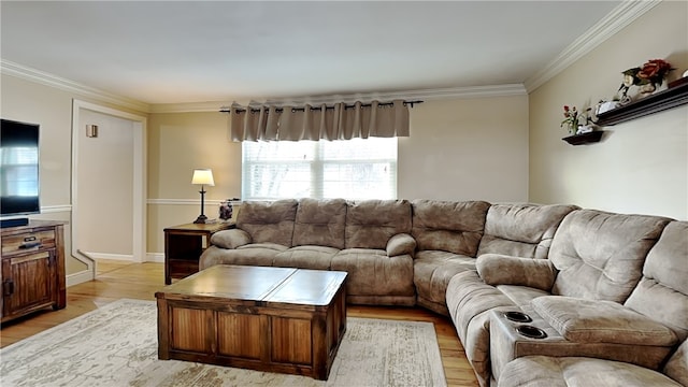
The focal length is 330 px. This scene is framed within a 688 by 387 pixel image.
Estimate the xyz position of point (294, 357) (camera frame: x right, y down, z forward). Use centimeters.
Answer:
(-30, 99, 201)

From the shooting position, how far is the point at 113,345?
2.38 m

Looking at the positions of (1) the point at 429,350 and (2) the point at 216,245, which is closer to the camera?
(1) the point at 429,350

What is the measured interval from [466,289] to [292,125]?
9.85ft

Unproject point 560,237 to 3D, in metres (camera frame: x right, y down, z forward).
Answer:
(1.54, 0.31, 2.37)

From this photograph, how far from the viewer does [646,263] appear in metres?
1.61

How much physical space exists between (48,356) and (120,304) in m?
0.98

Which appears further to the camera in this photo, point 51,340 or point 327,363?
point 51,340

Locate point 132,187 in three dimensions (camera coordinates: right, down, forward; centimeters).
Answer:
(-315, -9, 498)

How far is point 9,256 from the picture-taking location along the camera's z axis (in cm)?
271

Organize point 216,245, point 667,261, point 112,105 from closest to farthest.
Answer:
point 667,261
point 216,245
point 112,105

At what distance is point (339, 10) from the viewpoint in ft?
7.24

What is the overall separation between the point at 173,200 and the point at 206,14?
10.9ft

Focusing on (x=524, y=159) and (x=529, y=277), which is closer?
(x=529, y=277)

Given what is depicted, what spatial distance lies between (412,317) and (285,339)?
1.36 meters

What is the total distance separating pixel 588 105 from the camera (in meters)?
2.69

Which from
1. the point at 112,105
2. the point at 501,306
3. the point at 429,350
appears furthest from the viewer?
the point at 112,105

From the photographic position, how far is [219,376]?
1.99 metres

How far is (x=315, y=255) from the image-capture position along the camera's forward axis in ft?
11.0

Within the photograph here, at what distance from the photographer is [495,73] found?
3.53 metres

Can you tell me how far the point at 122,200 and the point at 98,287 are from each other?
170 centimetres

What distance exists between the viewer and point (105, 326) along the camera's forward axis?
2.71 meters

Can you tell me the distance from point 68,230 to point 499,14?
15.7 feet
